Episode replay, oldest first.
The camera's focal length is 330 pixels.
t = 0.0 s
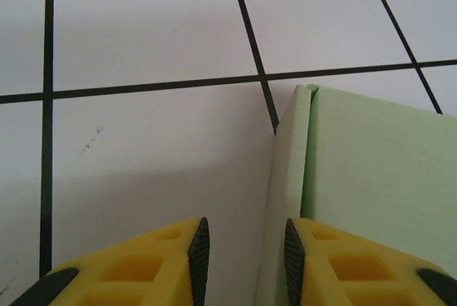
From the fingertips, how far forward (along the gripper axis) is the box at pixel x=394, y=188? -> around 2.0 centimetres
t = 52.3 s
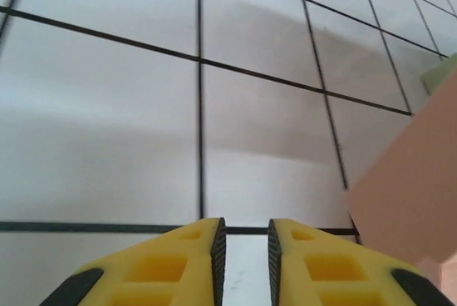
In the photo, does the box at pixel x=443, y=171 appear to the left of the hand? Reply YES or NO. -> NO
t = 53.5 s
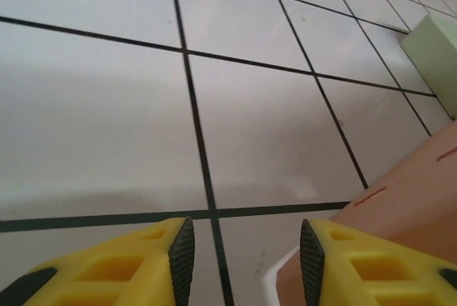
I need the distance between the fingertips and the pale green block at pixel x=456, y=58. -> around 28.7 centimetres
